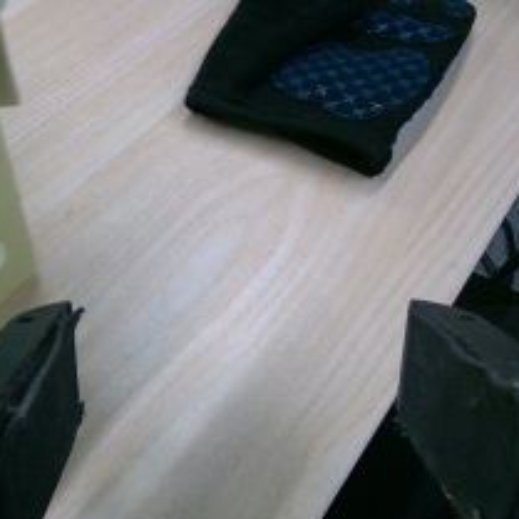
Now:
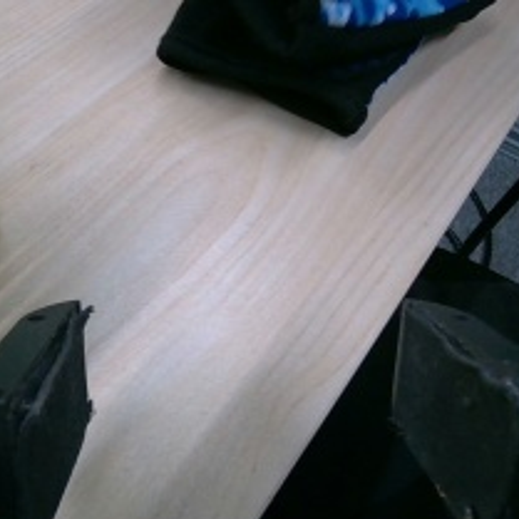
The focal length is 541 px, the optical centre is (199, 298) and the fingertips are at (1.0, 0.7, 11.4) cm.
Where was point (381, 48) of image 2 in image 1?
[402, 87]
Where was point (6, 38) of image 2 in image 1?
[42, 85]
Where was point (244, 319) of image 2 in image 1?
[276, 363]
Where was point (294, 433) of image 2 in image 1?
[327, 477]
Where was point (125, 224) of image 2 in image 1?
[159, 270]
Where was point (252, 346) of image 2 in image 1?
[283, 390]
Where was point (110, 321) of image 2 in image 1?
[147, 366]
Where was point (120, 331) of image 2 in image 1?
[156, 376]
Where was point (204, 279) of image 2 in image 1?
[236, 323]
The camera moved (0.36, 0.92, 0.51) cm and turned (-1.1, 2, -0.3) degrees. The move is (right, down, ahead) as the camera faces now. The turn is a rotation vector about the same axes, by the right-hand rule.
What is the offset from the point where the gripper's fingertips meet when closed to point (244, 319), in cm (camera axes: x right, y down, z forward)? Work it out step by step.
Match in image 1: (276, 363)
Lens distortion: small
Corrected for the turn = (276, 363) rotated by (1.1, -2, 0.3) degrees = (256, 353)
Parallax in y = 353 - 319 = 34 px
Pixels from centre = 353 - 298 = 55 px
Depth = (focal length * move down - pixels from centre * move ahead) / parallax = (541 * 0.92 - 55 * 0.51) / 34 = (497.72 - 28.05) / 34 = 469.67 / 34 = 13.8 cm
Right of the camera = (x - centre x) * depth / focal length = (244 - 199) * 13.8 / 541 = 1.1 cm
Down from the camera = (y - centre y) * depth / focal length = (319 - 298) * 13.8 / 541 = 0.5 cm
From the fingertips = (right, down, depth) - fingertips = (1.1, 0.5, 13.8) - (1.0, 0.7, 11.4) = (0.1, -0.2, 2.4) cm
Would closing now pinch that exact spot? no
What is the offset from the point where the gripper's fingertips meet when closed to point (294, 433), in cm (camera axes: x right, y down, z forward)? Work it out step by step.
Match in image 1: (327, 477)
Lens distortion: small
Corrected for the turn = (327, 477) rotated by (1.1, -2, 0.3) degrees = (306, 465)
Parallax in y = 465 - 433 = 32 px
Pixels from centre = 465 - 298 = 167 px
Depth = (focal length * move down - pixels from centre * move ahead) / parallax = (541 * 0.92 - 167 * 0.51) / 32 = (497.72 - 85.17) / 32 = 412.55 / 32 = 12.9 cm
Right of the camera = (x - centre x) * depth / focal length = (294 - 199) * 12.9 / 541 = 2.3 cm
Down from the camera = (y - centre y) * depth / focal length = (433 - 298) * 12.9 / 541 = 3.2 cm
From the fingertips = (right, down, depth) - fingertips = (2.3, 3.2, 12.9) - (1.0, 0.7, 11.4) = (1.3, 2.5, 1.5) cm
Would closing now pinch that exact spot? no
